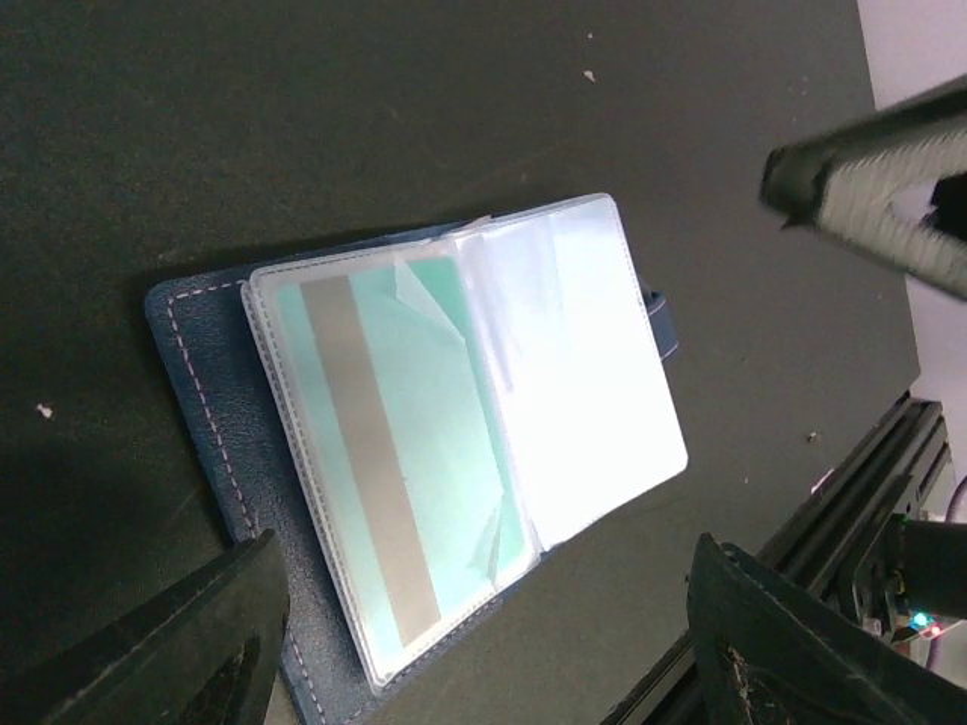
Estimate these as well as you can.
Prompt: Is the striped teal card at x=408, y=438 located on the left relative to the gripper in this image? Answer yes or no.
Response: yes

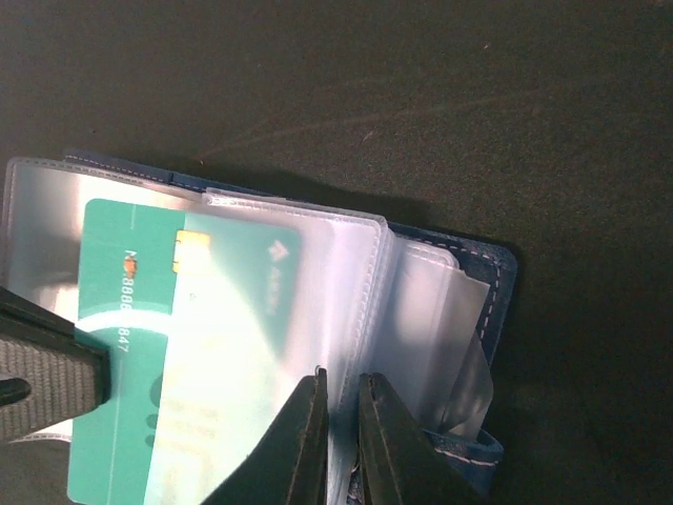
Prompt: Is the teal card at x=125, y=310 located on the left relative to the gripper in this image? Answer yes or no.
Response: yes

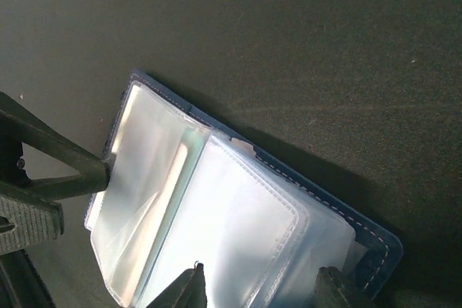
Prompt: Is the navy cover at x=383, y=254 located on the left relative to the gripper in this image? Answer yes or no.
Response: no

